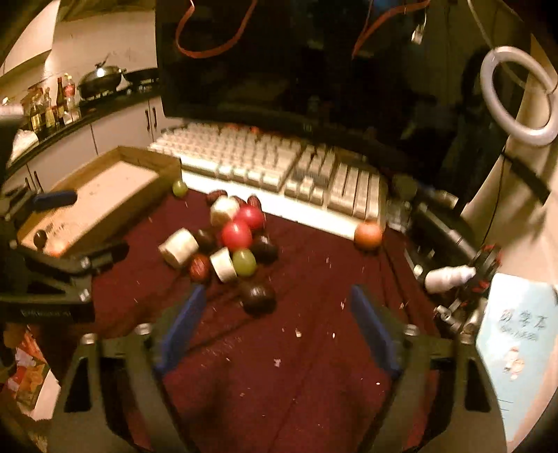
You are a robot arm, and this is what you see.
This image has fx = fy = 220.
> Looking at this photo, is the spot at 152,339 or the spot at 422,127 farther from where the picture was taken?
The spot at 422,127
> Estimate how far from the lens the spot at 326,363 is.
Roughly 15.2 cm
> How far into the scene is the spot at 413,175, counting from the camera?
Roughly 32.3 cm
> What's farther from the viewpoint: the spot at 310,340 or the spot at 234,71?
The spot at 234,71
